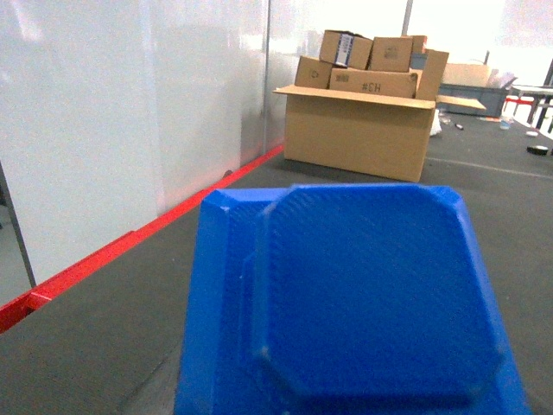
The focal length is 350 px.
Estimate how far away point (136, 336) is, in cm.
46.5
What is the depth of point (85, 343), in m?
0.449
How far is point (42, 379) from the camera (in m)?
0.399
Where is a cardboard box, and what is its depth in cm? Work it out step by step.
Location: (392, 84)
Opposite edges: (330, 80), (415, 85)
Size in the image = √((415 - 330)² + (85 - 80)²) = 85 px
Actual size ≈ 26.3 cm
Distance from the camera = focal length · actual size / size in the image = 350 · 26.3 / 85 = 108.3 cm
